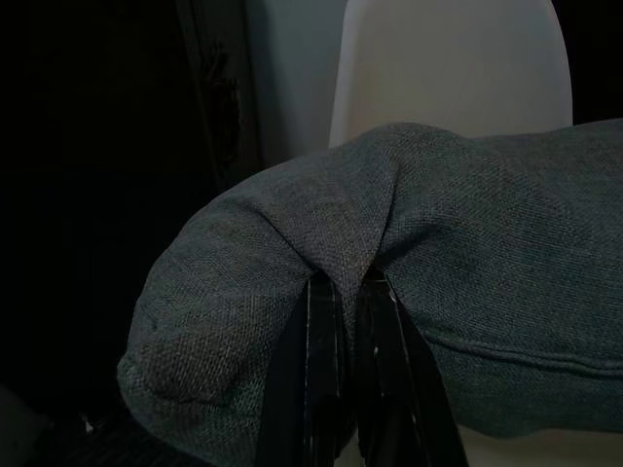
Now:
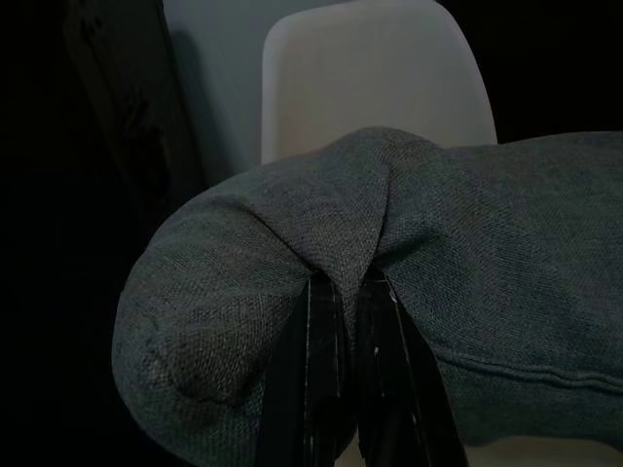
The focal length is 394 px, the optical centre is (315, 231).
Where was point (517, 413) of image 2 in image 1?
moved
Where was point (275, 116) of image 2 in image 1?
[353, 79]
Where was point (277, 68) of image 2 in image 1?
[359, 31]
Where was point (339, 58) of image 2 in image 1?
[420, 25]
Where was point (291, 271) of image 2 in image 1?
moved
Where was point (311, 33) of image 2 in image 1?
out of view
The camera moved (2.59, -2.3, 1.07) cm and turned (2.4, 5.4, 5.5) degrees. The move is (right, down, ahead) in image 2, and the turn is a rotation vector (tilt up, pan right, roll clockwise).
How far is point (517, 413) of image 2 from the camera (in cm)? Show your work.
Same point in image 1: it moved, so can't triangulate
Estimated depth ≈ 9.8 cm
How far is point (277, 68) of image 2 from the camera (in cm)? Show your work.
Same point in image 1: (359, 31)
Lens distortion: small
With the camera's turn undone = (359, 31) rotated by (-2.4, -5.4, -5.5) degrees = (303, 51)
Parallax in x = 303 - 277 = 26 px
Pixels from centre = 303 - 315 = -12 px
Depth = (focal length · move right - pixels from centre · move ahead) / parallax = (394 · 2.59 - (-12) · 1.07) / 26 = (1020.46 - (-12.84)) / 26 = 1033.3 / 26 = 39.7 cm
